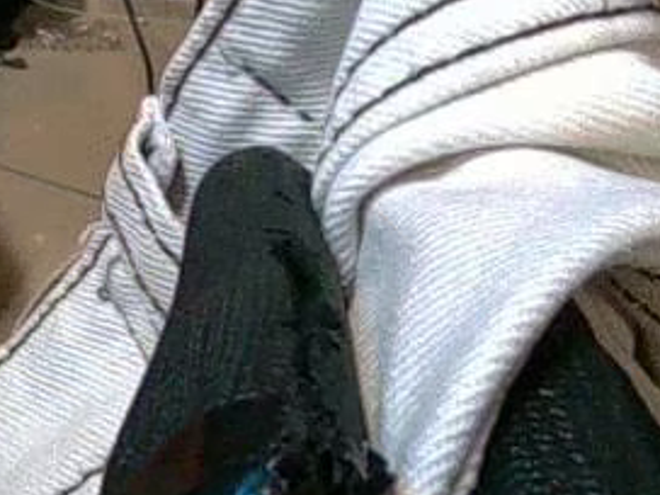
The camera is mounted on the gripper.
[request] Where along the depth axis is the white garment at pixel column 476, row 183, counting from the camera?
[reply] 0.075 meters
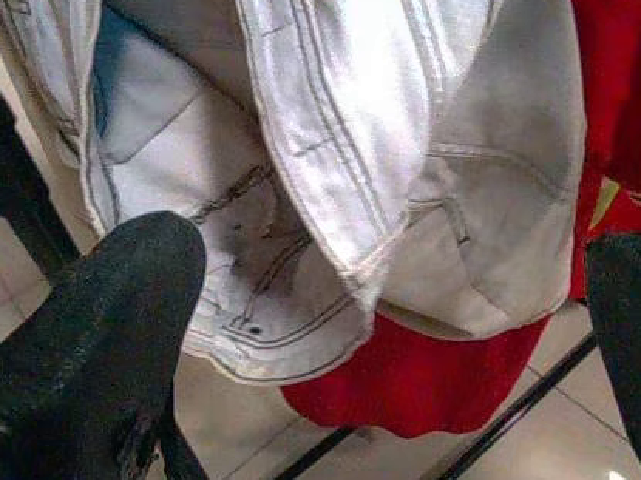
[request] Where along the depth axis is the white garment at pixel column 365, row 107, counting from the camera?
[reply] 0.239 meters
